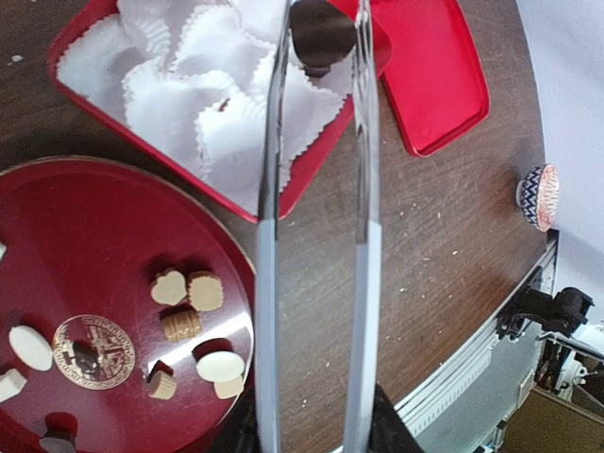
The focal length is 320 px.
> Is the gripper pointing at the red box at pixel (305,167) tightly enough, meaning within 2.6 cm? Yes or no?
no
> How far in front of the tool tip does the red box at pixel (305,167) sit along the tool axis, ignoring sideways offset (cm)? Round it. Just the number.
16
> Determine the left-right offset of the round red plate at pixel (91,226) from the fingertips. In cm, please. Round it. Just the number. Positive means right.
-16
> Guess how far the round red plate at pixel (91,226) is from the lens. In cm, please. Round it. Just the number.
19
